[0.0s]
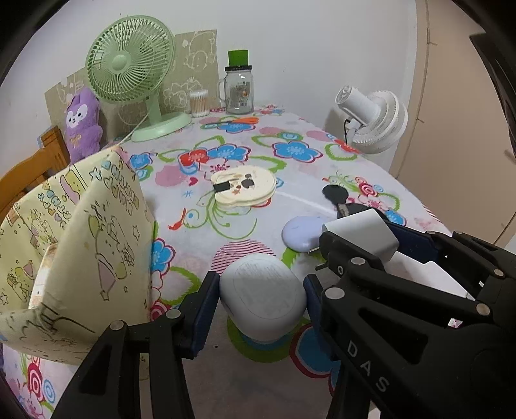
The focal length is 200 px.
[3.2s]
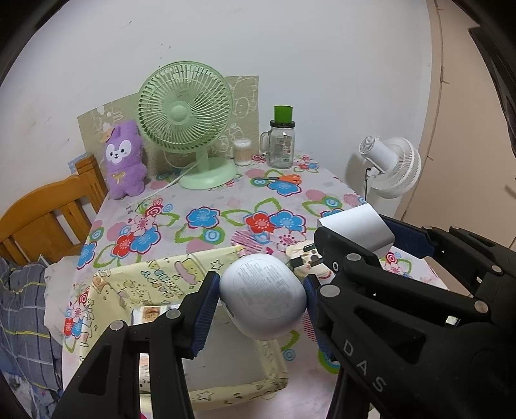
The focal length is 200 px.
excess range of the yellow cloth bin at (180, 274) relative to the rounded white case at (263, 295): 0.109 m
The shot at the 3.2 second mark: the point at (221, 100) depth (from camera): 0.334 m
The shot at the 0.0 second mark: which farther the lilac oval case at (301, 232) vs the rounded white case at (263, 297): the lilac oval case
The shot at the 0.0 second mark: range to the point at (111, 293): 0.079 m
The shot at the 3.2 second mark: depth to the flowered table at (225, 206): 0.432 m
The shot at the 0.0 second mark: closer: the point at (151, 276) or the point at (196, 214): the point at (151, 276)
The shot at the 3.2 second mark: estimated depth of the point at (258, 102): 0.549 m
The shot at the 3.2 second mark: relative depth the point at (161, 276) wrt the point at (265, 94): -0.335 m
